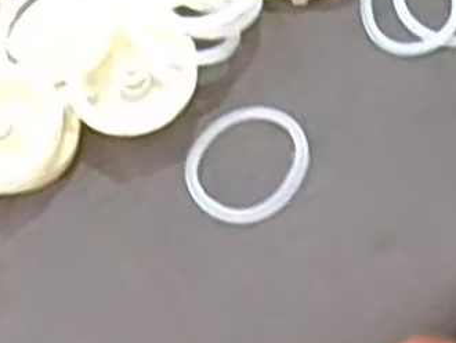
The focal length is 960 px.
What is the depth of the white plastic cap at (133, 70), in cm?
44.2
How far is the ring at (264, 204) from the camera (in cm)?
45.1
